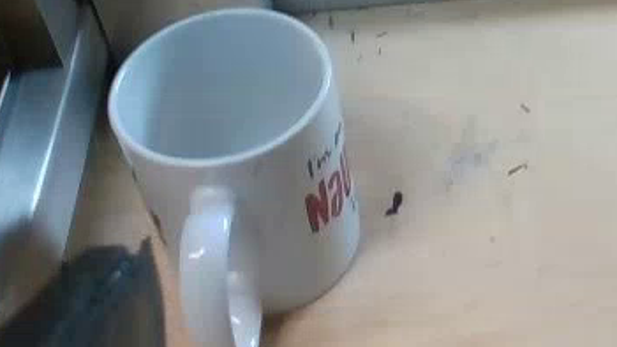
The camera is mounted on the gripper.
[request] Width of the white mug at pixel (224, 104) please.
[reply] Probably around 0.072 m.
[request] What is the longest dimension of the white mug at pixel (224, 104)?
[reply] Around 0.120 m long.
